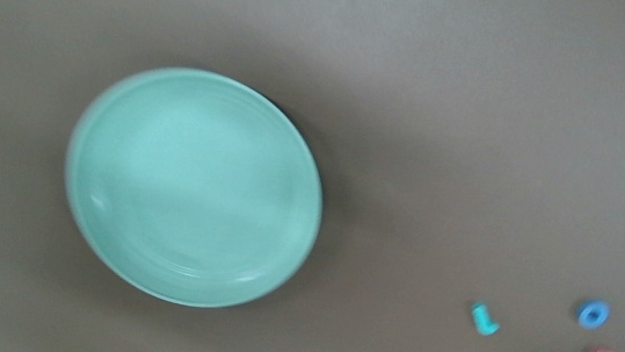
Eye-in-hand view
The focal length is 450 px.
**Give me the width of the plate, please. Measure in inches. Reply in plain English.**
The breadth of the plate is about 7.9 inches.

**I'd like the distance from the camera to the plate. Measure in inches. Reply in plain English.**
From the lens, the plate is about 14.7 inches away.

